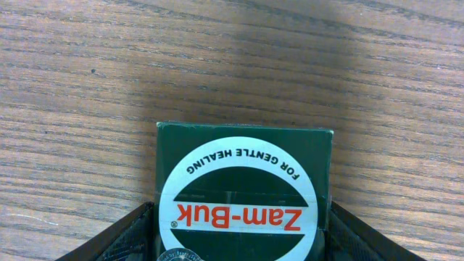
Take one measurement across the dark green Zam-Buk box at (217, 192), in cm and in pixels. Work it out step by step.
Physical size: about 6.0 cm
Endpoints: (155, 190), (329, 197)
Size in pixels = sqrt((329 - 155)^2 + (197 - 190)^2) = 174 px
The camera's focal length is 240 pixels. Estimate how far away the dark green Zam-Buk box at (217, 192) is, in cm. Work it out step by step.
Distance from the camera = focal length * physical size / size in pixels = 240 * 6.0 / 174 = 8.3 cm
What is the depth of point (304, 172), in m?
0.080
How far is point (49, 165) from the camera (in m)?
0.110
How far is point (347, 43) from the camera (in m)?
0.109
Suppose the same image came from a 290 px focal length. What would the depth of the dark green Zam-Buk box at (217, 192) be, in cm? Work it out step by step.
Distance from the camera = focal length * physical size / size in pixels = 290 * 6.0 / 174 = 10.0 cm
